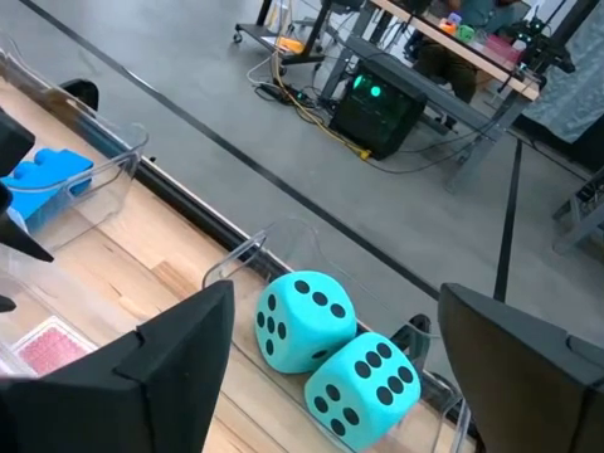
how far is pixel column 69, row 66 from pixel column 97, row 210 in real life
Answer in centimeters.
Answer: Around 222 cm.
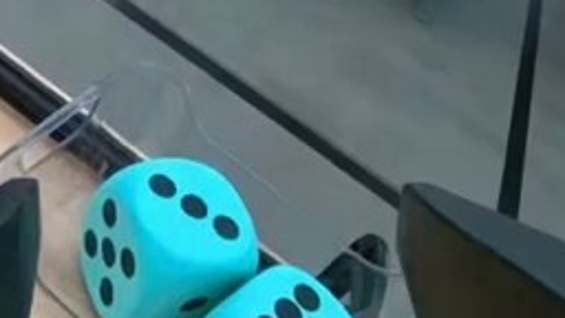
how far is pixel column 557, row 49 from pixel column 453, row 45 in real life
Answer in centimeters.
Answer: Around 80 cm.
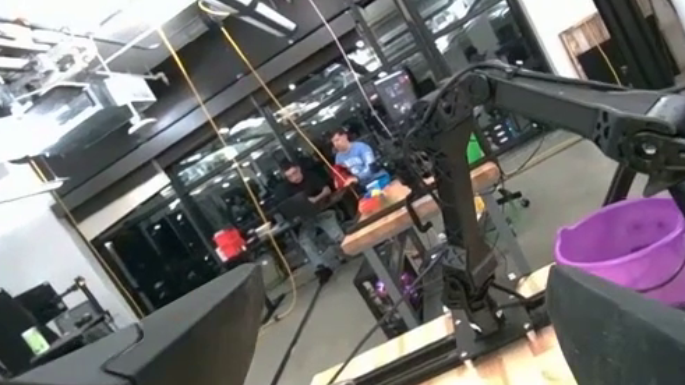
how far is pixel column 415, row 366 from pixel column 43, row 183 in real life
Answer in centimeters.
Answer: Around 547 cm.
